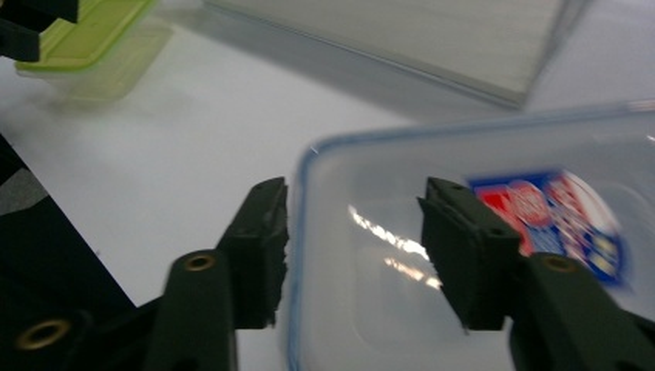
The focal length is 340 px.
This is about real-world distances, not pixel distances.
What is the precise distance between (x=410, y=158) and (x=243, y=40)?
0.239 meters

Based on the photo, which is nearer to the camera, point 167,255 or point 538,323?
point 538,323

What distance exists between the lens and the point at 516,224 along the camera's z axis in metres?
0.205

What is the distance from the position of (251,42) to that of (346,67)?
0.396 feet

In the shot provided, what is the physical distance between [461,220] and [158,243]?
0.773 ft

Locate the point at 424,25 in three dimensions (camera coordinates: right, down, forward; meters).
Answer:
(0.086, -0.142, 0.297)

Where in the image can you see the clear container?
(410, 163)

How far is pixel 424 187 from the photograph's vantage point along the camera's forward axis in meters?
0.232

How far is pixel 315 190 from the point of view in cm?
24.8

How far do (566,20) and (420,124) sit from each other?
156mm

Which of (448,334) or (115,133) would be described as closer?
(448,334)

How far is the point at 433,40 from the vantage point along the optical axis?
28.4 cm

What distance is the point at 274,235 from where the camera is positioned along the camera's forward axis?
7.8cm

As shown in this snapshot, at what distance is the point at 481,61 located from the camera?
10.29 inches

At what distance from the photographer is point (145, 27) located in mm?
421

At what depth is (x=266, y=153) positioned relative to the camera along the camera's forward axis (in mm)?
276

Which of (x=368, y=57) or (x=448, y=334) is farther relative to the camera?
(x=368, y=57)

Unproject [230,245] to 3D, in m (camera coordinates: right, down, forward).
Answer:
(-0.021, 0.013, 0.073)
